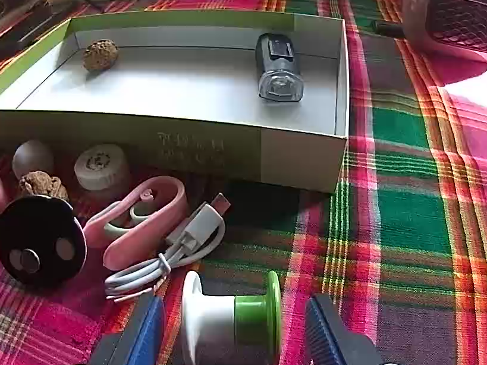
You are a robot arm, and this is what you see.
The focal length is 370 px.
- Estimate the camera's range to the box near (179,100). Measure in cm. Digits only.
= 23.1
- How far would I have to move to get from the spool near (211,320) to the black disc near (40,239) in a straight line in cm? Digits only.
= 8.3
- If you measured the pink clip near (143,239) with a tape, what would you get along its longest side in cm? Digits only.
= 4.3
